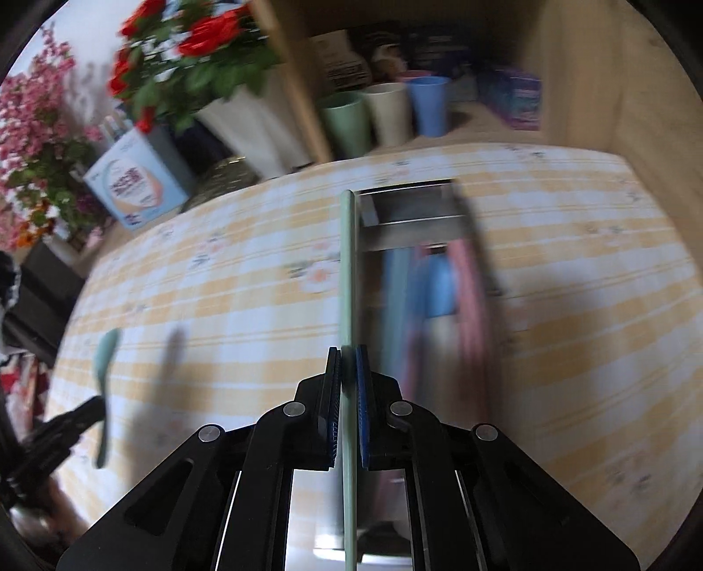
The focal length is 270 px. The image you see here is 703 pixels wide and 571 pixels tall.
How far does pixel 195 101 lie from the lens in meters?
0.258

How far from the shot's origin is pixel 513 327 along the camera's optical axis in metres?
0.176

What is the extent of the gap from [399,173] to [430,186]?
10.4cm

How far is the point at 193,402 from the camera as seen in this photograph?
0.684ft

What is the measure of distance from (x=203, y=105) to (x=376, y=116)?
26.3cm

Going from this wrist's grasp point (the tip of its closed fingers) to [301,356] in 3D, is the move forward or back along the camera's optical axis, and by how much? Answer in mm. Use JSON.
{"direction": "forward", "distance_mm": 81}

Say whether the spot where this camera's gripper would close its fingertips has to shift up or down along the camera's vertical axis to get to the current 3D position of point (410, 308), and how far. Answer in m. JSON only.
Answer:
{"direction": "up", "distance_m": 0.024}

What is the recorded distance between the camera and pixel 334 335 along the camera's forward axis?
0.214 meters

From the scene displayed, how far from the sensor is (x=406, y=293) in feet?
0.691

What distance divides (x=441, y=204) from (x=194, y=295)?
290 mm

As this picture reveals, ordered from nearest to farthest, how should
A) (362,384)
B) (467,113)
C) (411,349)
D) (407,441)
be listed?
(407,441) → (362,384) → (411,349) → (467,113)

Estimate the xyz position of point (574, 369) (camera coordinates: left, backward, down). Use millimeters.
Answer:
(-168, -142, 56)

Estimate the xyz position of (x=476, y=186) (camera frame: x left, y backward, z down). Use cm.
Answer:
(-14.8, -27.1, -12.2)

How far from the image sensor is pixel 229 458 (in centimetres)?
6.2

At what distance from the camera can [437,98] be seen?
1.085 ft

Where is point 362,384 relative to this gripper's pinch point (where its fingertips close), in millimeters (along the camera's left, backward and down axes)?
(-4, 39, -5)

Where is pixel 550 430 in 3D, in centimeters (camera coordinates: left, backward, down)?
(-13.7, -12.7, 9.3)

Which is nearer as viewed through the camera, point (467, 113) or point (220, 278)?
point (220, 278)

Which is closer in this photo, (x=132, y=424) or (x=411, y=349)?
(x=411, y=349)

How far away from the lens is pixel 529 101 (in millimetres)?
312

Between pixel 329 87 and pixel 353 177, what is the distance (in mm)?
277

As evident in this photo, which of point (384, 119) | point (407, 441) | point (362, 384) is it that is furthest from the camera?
point (384, 119)

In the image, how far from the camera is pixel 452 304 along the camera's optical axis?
19.5 centimetres

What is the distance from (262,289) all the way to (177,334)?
0.390ft

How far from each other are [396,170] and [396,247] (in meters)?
0.140

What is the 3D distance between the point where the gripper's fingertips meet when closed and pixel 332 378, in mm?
36

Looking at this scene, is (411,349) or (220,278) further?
(220,278)
